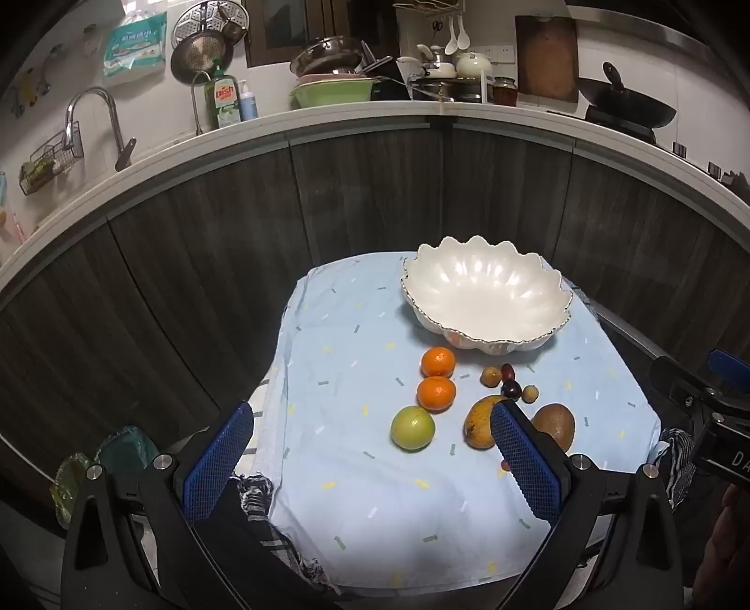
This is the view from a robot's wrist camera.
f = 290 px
the green apple - width ... 47 mm
which farther the green apple or the white scalloped bowl ... the white scalloped bowl
